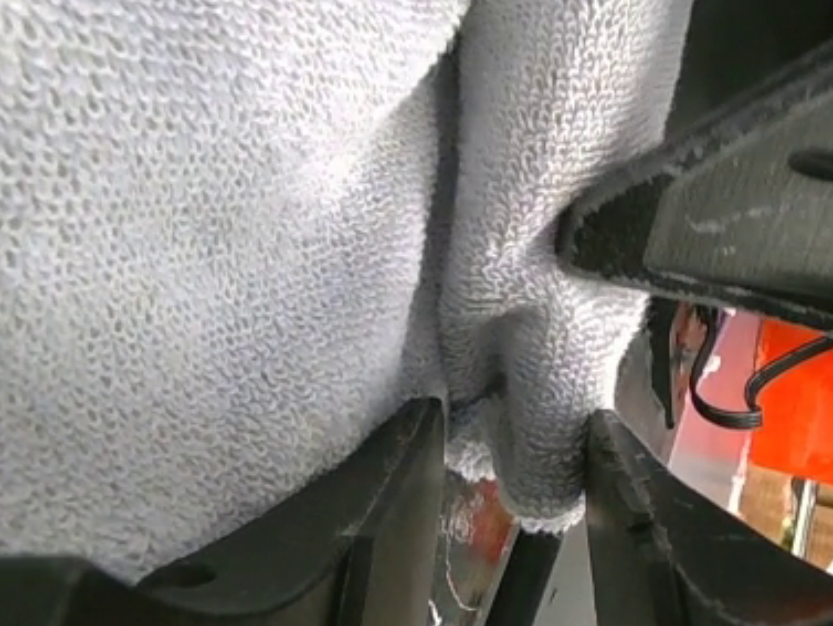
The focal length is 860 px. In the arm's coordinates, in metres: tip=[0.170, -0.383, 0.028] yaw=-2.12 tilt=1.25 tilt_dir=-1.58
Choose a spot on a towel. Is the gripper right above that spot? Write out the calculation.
Towel: at (224, 85)
Going straight down, the gripper lands at: (509, 427)
Error right in the image ≈ -0.049 m
Error up in the image ≈ 0.060 m
Image right, in the arm's axes = (cos(yaw), sin(yaw)) = (cos(-2.12), sin(-2.12)) = (-0.522, -0.853)
Image up, in the arm's axes = (-sin(yaw), cos(yaw)) = (0.853, -0.522)
Move = error right × image right + error up × image up = -0.049 × (-0.522, -0.853) + 0.060 × (0.853, -0.522) = (0.077, 0.010) m
Target = tip + move = (0.170, -0.383) + (0.077, 0.010) = (0.247, -0.373) m
Distance to move = √(0.077² + 0.010²) = 0.078 m
Lined up (within 0.02 m)? 0.078 ≥ 0.02, so no
